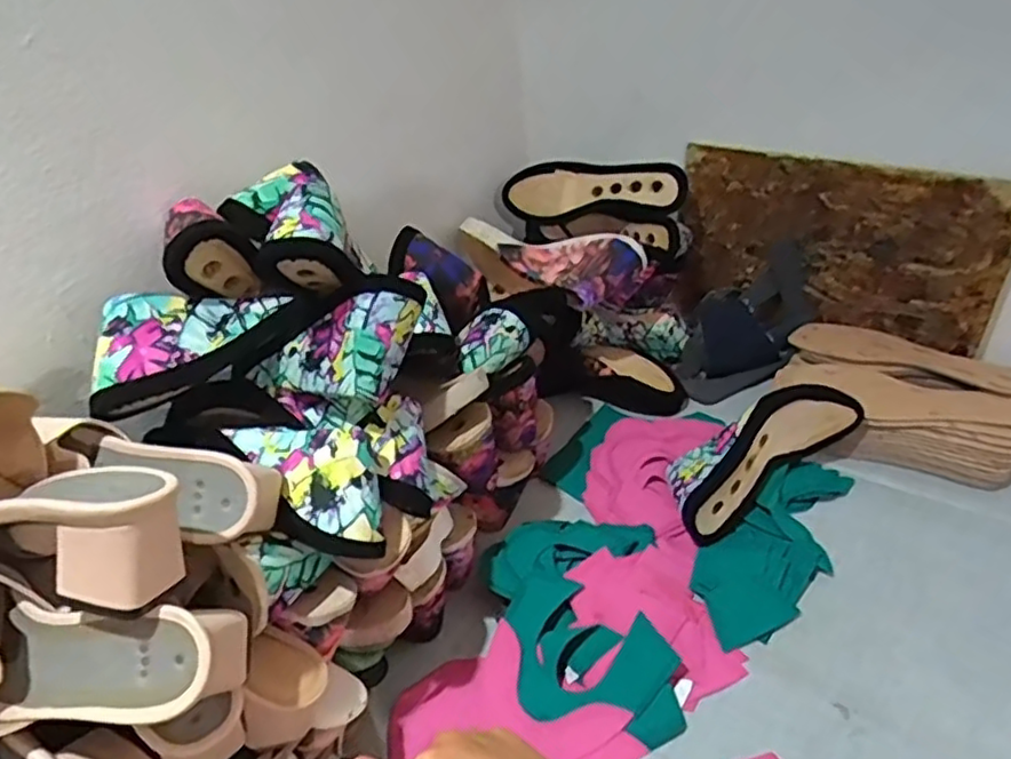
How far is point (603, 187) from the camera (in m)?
0.91
